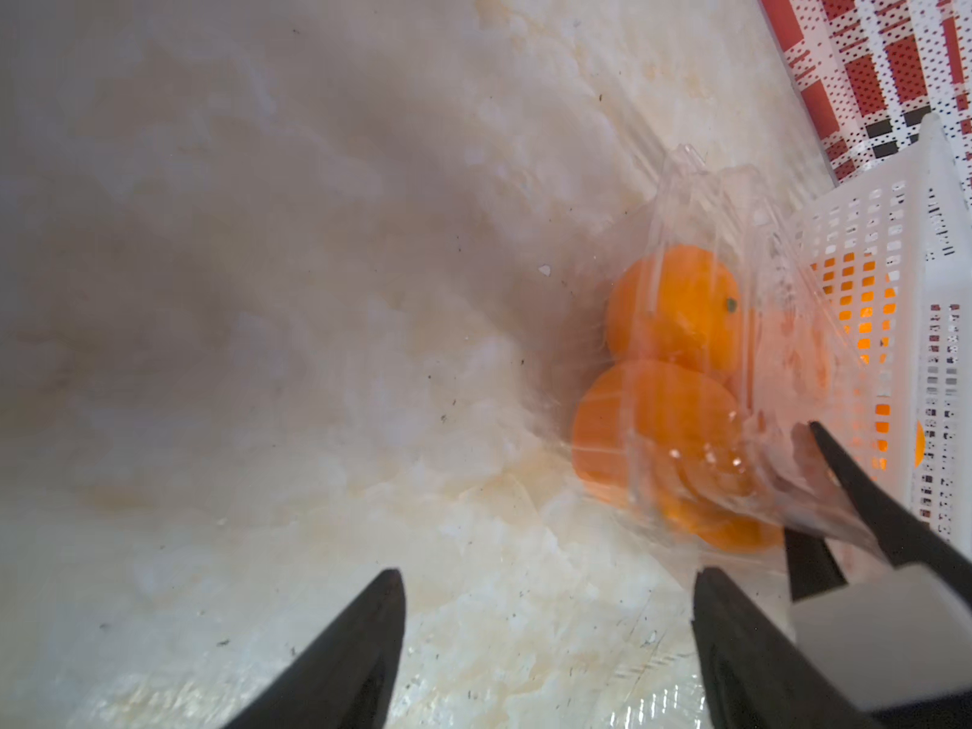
<question>In a selfie-style mirrored version of this photo, is the white basket at <884, 234> on the right side?</question>
<answer>no</answer>
<question>Pulling the orange at <677, 312> to centre it in the picture: is the trailing edge its left or right side?</question>
<answer>right</answer>
